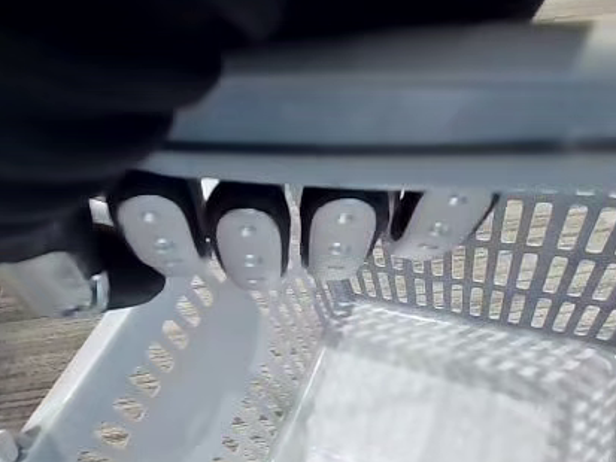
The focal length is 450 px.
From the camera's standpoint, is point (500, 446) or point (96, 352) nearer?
point (96, 352)

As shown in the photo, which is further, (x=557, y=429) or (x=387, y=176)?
(x=557, y=429)

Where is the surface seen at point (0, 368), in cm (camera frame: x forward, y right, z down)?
(71.2, -54.2, 24.0)

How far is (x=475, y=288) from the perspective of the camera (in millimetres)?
324

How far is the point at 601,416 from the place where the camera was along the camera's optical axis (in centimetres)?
29.3

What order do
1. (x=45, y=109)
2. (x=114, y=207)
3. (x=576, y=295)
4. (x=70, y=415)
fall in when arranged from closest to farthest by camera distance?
(x=45, y=109) < (x=114, y=207) < (x=70, y=415) < (x=576, y=295)

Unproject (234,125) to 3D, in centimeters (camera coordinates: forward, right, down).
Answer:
(6.6, -1.1, -1.5)

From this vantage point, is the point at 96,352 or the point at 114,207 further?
the point at 96,352

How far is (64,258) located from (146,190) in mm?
21

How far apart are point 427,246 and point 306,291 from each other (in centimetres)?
22.6

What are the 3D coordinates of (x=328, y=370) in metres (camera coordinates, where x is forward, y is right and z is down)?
(0.345, 0.017, 0.110)

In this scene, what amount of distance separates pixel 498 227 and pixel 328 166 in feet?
0.762

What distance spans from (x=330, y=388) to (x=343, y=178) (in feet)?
0.977

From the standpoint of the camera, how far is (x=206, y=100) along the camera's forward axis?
6.3cm

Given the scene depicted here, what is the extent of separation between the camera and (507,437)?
298 millimetres

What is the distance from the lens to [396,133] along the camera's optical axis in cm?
6.2

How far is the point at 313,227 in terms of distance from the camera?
0.086m

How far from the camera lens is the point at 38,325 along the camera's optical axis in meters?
0.777

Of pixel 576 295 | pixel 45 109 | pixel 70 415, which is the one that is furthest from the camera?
pixel 576 295

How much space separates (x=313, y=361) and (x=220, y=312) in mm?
149

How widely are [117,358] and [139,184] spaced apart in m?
0.113

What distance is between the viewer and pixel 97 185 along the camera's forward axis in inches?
2.49

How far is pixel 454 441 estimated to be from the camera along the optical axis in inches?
11.82
